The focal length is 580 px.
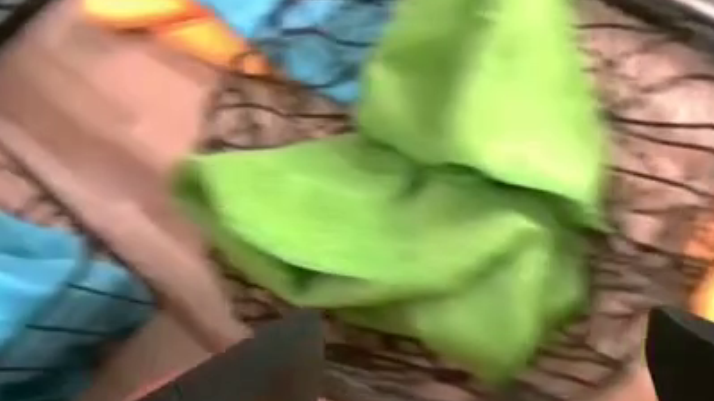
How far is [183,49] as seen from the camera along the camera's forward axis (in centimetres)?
53.8

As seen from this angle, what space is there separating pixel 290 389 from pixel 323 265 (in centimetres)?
20.4

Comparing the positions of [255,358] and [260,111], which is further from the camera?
[260,111]

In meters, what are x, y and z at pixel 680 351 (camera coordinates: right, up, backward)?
(0.052, -0.024, -0.086)

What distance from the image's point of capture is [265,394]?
3.13 inches

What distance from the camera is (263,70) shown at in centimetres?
40.6

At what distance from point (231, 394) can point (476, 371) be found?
257 mm

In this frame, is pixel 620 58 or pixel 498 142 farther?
pixel 620 58

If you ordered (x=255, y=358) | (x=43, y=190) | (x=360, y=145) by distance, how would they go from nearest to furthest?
(x=255, y=358), (x=360, y=145), (x=43, y=190)

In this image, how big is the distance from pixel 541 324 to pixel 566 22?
0.609 ft

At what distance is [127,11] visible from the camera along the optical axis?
55.6cm

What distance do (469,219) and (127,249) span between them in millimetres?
287

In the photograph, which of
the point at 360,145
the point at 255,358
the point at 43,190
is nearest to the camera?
the point at 255,358

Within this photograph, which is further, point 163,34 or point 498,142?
point 163,34

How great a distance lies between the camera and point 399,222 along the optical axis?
0.324 meters

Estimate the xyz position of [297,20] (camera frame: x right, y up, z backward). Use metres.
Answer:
(-0.038, 0.120, -0.405)

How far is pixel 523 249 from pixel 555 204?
0.161 feet

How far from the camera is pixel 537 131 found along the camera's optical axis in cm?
32.7

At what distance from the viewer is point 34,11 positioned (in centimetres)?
60.9

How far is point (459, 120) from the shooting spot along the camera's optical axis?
300mm

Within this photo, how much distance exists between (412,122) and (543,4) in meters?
0.102

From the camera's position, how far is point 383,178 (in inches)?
13.79

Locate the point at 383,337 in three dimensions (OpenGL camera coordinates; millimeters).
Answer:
(18, -86, -365)
